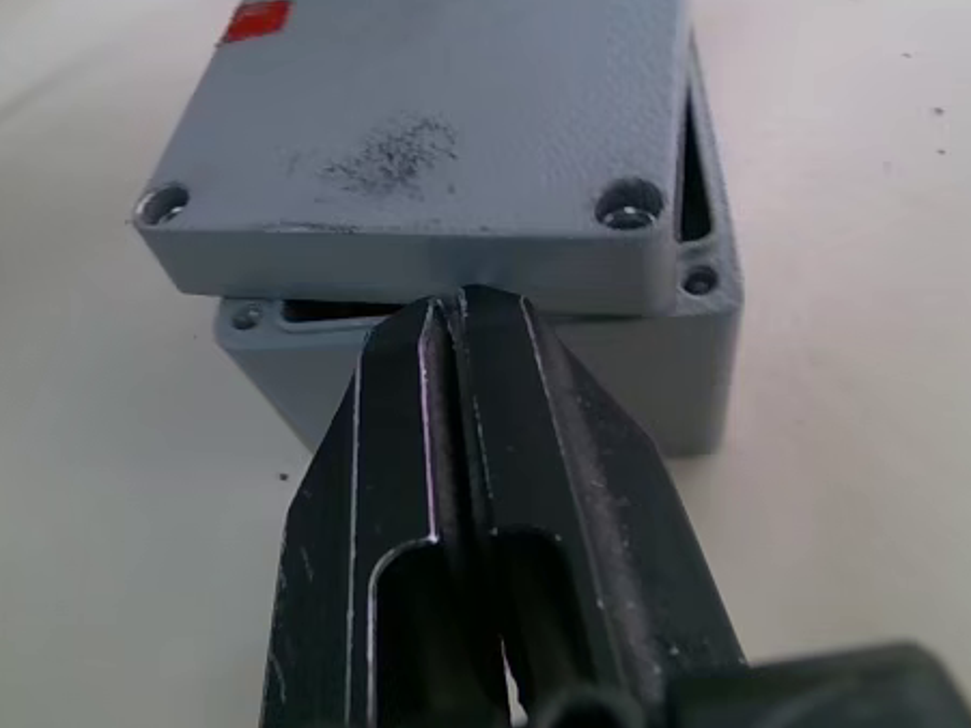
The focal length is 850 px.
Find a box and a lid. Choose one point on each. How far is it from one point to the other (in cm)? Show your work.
Box: at (657, 358), depth ≈ 10.7 cm
Lid: at (431, 91), depth ≈ 11.0 cm
Offset in the image plane ≈ 4.5 cm
Depth offset = 11.0 - 10.7 = 0.3 cm
Straight-line distance = √(offset in the image plane² + depth offset²) = √(4.5² + 0.3²) = 4.5 cm
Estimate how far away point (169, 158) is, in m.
0.12
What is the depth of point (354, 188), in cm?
10.3
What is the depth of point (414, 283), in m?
0.10
